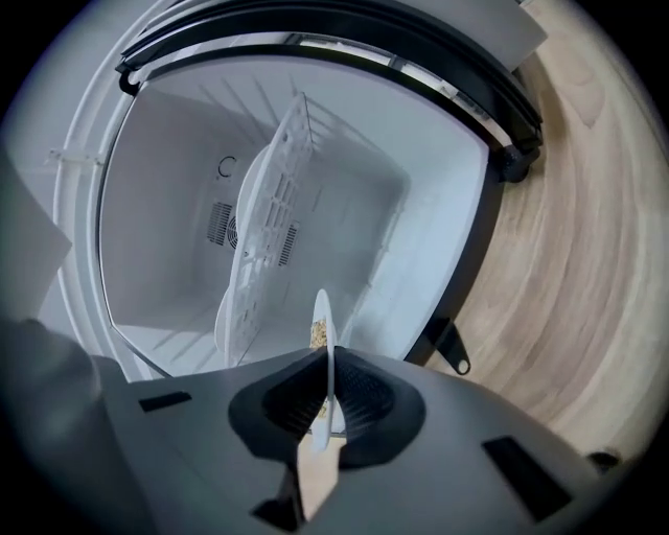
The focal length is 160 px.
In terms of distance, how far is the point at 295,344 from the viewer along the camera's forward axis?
0.30 metres

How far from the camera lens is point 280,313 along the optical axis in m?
0.34

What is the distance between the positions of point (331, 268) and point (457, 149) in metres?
0.27

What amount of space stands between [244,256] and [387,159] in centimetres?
20.7

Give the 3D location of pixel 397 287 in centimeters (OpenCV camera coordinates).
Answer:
(7.3, 2.2, 17.4)

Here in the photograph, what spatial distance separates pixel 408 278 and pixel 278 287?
10.23 inches

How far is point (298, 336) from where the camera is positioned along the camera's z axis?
0.33 m

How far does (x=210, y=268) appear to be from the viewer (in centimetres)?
30.8

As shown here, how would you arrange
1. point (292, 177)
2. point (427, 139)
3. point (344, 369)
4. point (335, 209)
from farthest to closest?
point (335, 209) → point (292, 177) → point (427, 139) → point (344, 369)

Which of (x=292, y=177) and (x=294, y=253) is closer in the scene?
(x=292, y=177)

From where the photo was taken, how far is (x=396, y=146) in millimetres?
145

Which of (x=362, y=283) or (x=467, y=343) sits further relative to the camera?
(x=362, y=283)

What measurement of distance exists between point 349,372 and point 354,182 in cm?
29.6

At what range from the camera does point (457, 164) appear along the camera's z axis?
0.11 metres

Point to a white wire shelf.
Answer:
[274,213]

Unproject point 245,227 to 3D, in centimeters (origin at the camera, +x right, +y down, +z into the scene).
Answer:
(-8.0, -3.8, 12.9)

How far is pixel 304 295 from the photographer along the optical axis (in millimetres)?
331

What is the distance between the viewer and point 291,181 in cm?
20.2
